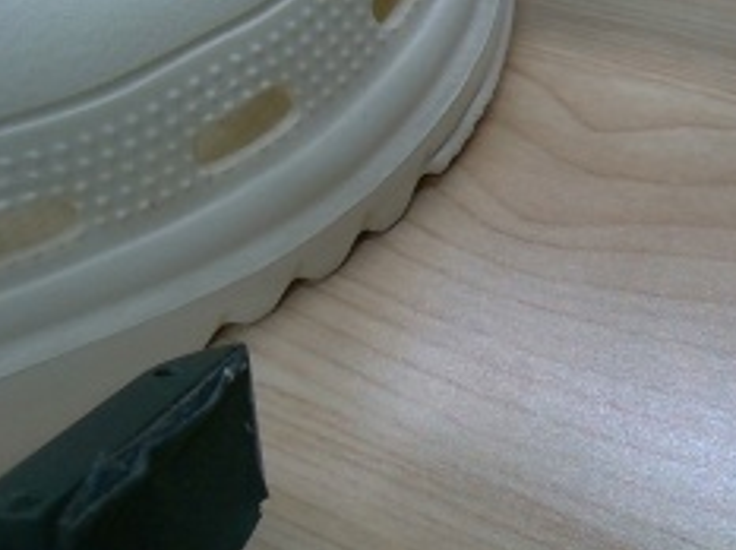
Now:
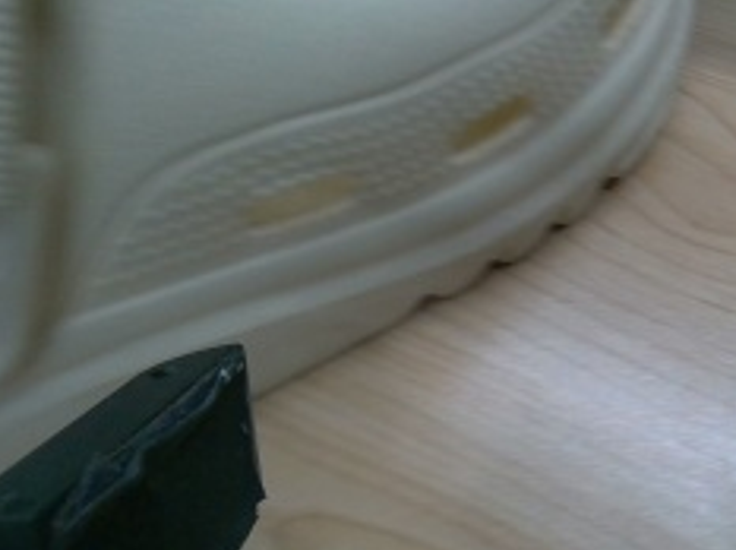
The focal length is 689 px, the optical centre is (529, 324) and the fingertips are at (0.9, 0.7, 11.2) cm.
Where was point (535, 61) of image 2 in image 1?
[282, 49]
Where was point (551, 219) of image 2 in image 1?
[356, 227]
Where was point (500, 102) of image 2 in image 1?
[247, 99]
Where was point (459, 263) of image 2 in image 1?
[248, 285]
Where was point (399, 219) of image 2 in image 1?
[151, 243]
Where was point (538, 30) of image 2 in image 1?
[280, 12]
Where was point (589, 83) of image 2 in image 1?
[370, 69]
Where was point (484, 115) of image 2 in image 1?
[231, 115]
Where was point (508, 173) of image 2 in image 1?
[283, 180]
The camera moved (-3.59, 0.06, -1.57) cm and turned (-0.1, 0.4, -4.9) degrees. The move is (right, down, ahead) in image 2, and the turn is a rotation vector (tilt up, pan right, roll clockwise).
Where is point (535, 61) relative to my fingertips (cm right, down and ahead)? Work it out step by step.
Match in image 1: (282, 49)
Lens distortion: small
Without the rotation = (282, 49) rotated by (0.1, -0.4, 4.9) degrees = (301, 27)
Disparity in x = 301 - 535 = -234 px
Pixels from centre = 301 - 529 = -228 px
Depth = (focal length * move right - pixels from centre * move ahead) / disparity = (689 * (-3.59) - (-228) * (-1.57)) / (-234) = (-2473.51 - 357.96) / (-234) = -2831.47 / (-234) = 12.1 cm
Right of the camera = (x - centre x) * depth / focal length = (535 - 529) * 12.1 / 689 = 0.1 cm
Down from the camera = (y - centre y) * depth / focal length = (61 - 324) * 12.1 / 689 = -4.6 cm
From the fingertips = (right, down, depth) - fingertips = (0.1, -4.6, 12.1) - (0.9, 0.7, 11.2) = (-0.8, -5.3, 0.9) cm
Would the fingertips close on that exact spot? no
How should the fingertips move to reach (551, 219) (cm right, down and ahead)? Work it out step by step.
Match in image 1: (356, 227)
Lens distortion: small
Without the rotation = (356, 227) rotated by (0.1, -0.4, 4.9) degrees = (360, 211)
Disparity in x = 360 - 551 = -191 px
Pixels from centre = 360 - 529 = -169 px
Depth = (focal length * move right - pixels from centre * move ahead) / disparity = (689 * (-3.59) - (-169) * (-1.57)) / (-191) = (-2473.51 - 265.33) / (-191) = -2738.84 / (-191) = 14.3 cm
Right of the camera = (x - centre x) * depth / focal length = (551 - 529) * 14.3 / 689 = 0.5 cm
Down from the camera = (y - centre y) * depth / focal length = (219 - 324) * 14.3 / 689 = -2.2 cm
From the fingertips = (right, down, depth) - fingertips = (0.5, -2.2, 14.3) - (0.9, 0.7, 11.2) = (-0.4, -2.9, 3.1) cm
Would the fingertips close on that exact spot? no
